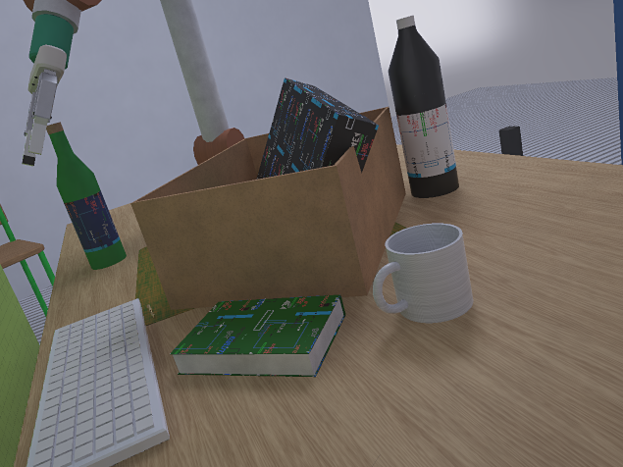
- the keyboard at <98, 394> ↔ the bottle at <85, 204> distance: 0.55 m
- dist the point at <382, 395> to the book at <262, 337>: 0.15 m
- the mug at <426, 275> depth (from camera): 0.52 m
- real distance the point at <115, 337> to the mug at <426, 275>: 0.41 m
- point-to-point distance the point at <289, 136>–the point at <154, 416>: 0.48 m
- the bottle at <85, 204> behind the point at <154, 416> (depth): 0.50 m
